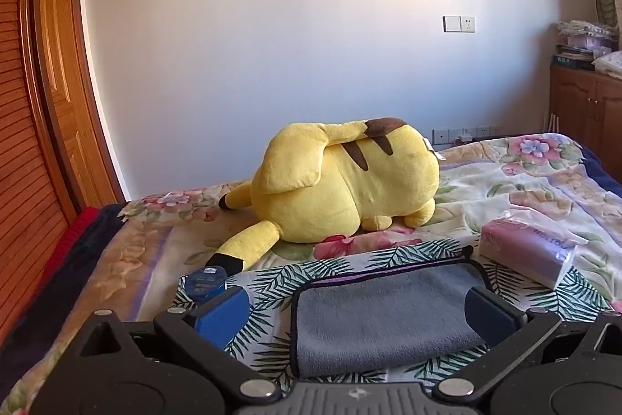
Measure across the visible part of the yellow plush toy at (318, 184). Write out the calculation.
Actual span: about 22.9 cm
Edges: (304, 123), (331, 238)
Span in pixels = sqrt((331 - 304)^2 + (238 - 123)^2) = 118 px
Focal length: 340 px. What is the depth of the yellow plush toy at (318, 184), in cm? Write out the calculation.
Distance from the camera = focal length * actual span / span in pixels = 340 * 22.9 / 118 = 66.0 cm
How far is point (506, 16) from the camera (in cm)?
143.0
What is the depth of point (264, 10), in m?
1.31
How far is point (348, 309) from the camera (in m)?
0.46
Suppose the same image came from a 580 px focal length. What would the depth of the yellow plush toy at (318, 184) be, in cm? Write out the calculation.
Distance from the camera = focal length * actual span / span in pixels = 580 * 22.9 / 118 = 112.6 cm
